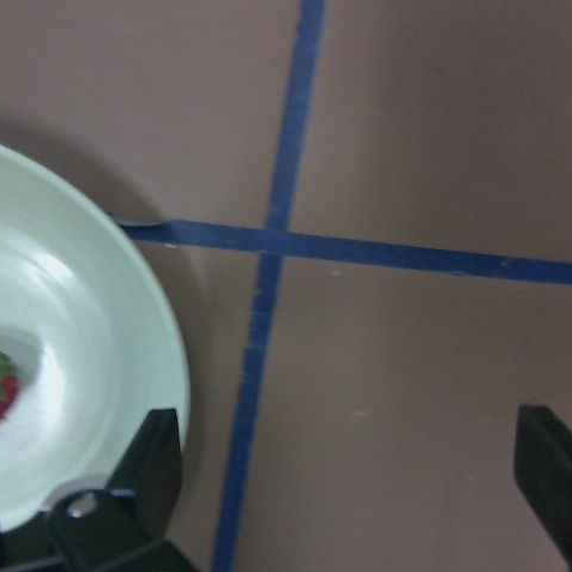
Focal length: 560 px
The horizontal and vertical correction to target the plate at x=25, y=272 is five inches to the left and one inch up.
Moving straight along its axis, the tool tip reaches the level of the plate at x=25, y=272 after two inches.
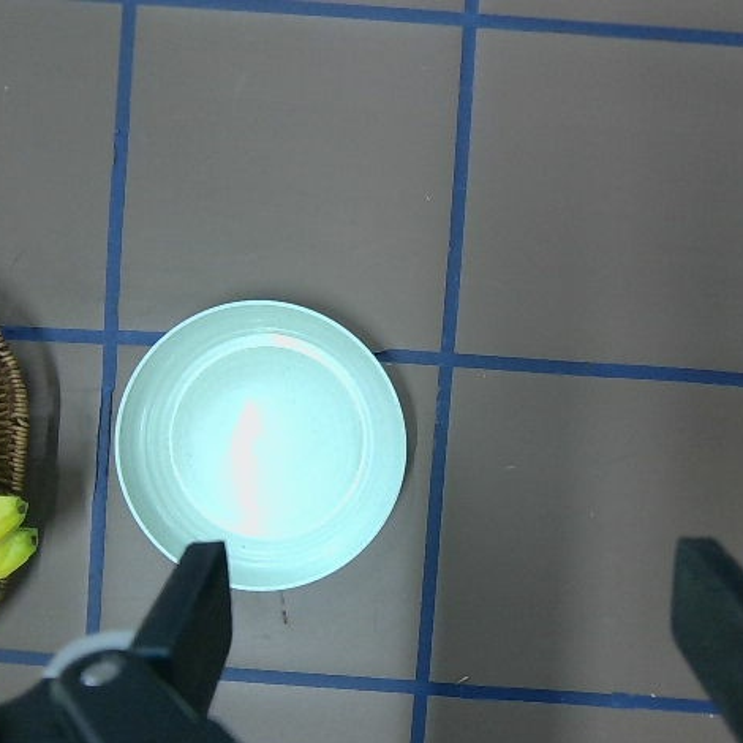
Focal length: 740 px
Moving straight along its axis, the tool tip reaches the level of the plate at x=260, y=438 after fourteen inches.
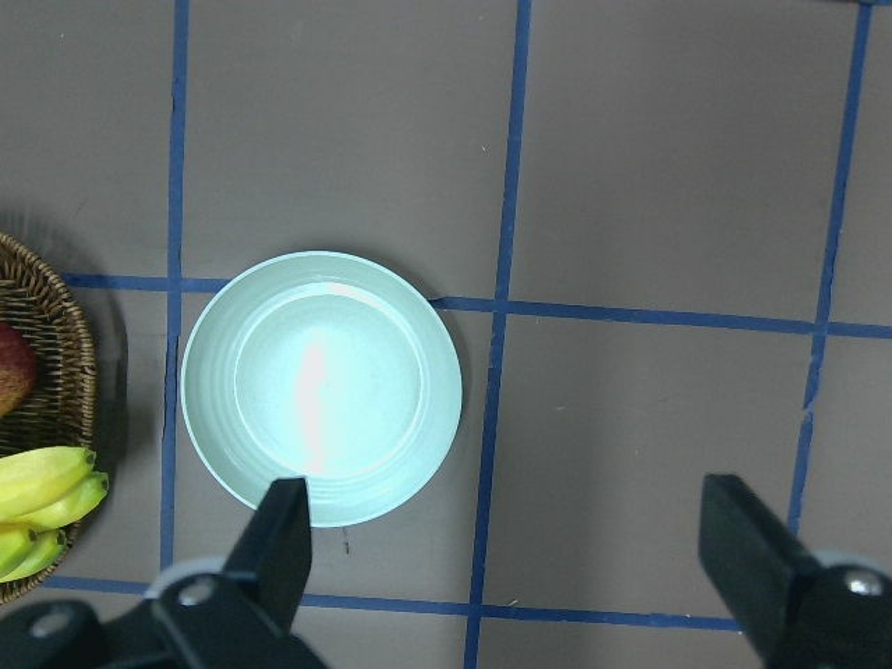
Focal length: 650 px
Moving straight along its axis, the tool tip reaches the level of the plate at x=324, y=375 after twelve inches.
